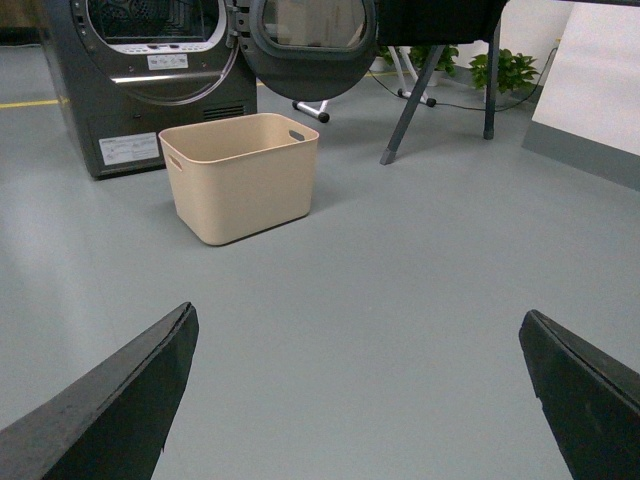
- What distance is the spot at <222, 187> from the camera at, in metres? Just the number.
= 0.962
- Please report the distance between the lens and the spot at <190, 351>. Give it in metres. Just the number.
= 0.097
- How far is the spot at <179, 350> from me, looking through this camera, in metres? Just the number.
= 0.090
- Depth of the spot at <154, 430> from the viewer, in metres? Just the number.
= 0.082
- Report the depth value at the spot at <97, 419>. Give it in metres. Just the number.
= 0.063
- What's the range from the camera to the spot at <568, 428>, in metres? Just the number.
= 0.084
